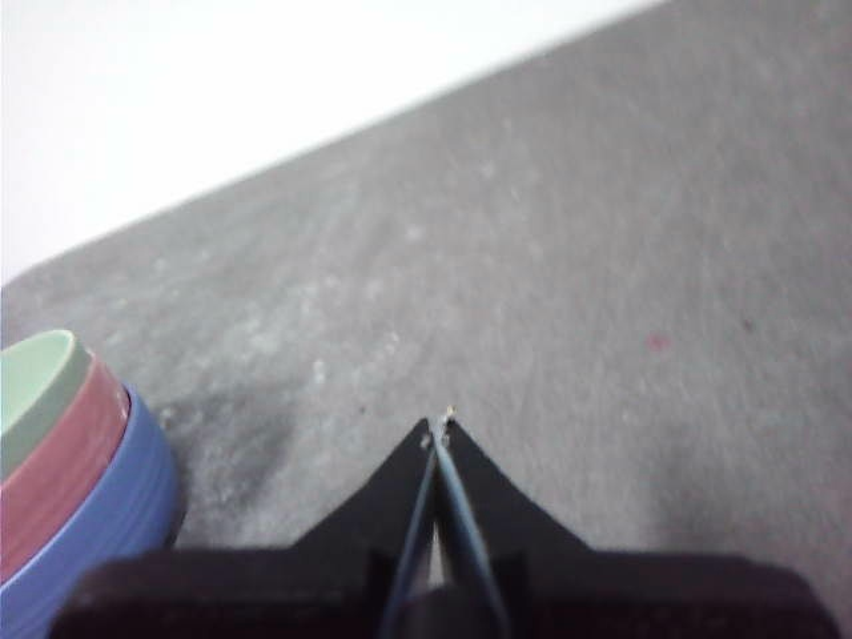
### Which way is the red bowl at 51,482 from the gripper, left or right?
left

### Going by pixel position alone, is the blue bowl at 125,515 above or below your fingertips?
Below.

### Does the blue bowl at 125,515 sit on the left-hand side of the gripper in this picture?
Yes.

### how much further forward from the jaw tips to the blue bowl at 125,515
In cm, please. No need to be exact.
10

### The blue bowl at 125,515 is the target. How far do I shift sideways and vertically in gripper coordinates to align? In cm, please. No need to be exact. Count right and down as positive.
-14, 10

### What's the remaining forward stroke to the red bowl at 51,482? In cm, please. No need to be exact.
8

